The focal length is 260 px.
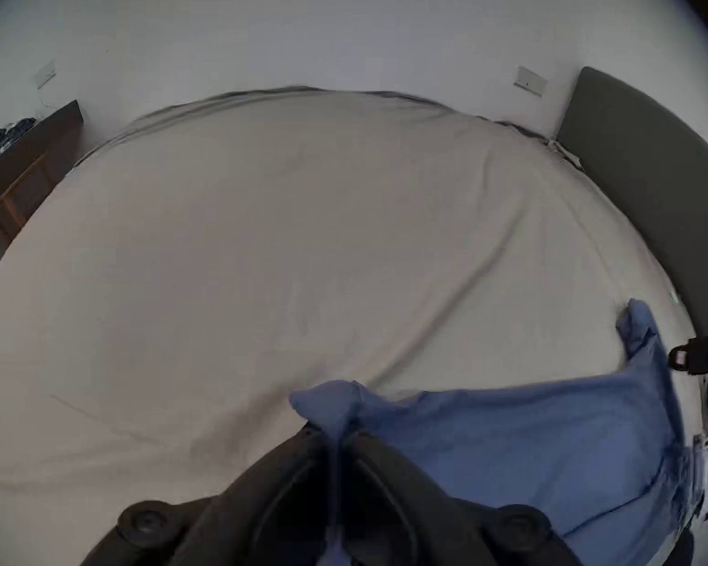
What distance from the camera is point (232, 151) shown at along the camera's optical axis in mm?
428

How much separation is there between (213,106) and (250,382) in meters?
0.939

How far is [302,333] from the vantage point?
211mm

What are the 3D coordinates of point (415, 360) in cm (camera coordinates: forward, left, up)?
(20.8, -5.2, -6.4)

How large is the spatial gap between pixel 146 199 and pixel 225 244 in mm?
222

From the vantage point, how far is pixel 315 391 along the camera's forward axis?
164 mm

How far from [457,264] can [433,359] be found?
124mm

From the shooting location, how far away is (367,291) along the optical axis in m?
0.246

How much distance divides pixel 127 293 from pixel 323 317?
0.719 ft

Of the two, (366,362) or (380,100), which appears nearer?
(366,362)

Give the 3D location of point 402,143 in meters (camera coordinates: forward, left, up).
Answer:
(0.502, -0.106, 0.297)

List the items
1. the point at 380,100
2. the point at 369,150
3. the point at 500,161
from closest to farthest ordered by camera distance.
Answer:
the point at 369,150 → the point at 500,161 → the point at 380,100

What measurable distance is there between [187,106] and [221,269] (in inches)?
37.55

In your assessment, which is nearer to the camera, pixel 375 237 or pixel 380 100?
pixel 375 237

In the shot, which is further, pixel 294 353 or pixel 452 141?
pixel 452 141

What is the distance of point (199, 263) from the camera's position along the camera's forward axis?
0.811ft

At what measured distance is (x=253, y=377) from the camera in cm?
18.1

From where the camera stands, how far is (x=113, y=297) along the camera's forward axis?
206 mm

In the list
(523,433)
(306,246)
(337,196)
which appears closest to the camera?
(523,433)

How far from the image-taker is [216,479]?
12.9 centimetres

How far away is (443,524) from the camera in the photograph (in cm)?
4.0

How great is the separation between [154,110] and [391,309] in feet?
4.089

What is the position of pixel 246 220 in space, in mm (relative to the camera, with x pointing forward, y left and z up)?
(295, 129, 78)
